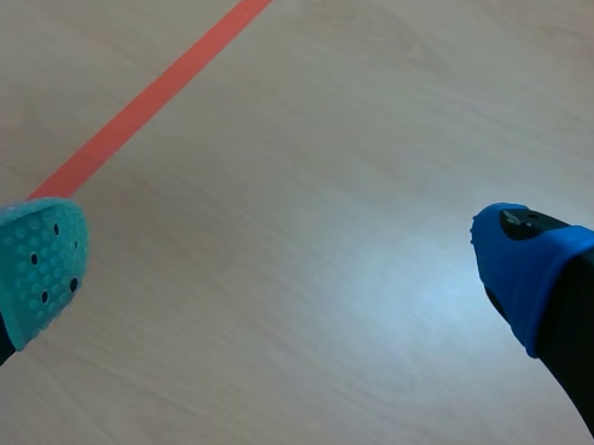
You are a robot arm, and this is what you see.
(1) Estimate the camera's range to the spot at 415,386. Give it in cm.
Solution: 28.2 cm
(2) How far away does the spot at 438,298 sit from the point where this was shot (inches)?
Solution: 12.0 in
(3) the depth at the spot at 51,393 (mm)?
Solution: 265 mm
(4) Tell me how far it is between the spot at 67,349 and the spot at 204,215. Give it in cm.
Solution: 11.0 cm
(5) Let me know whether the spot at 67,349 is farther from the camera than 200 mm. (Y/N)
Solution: Y
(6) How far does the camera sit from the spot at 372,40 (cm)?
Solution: 38.6 cm
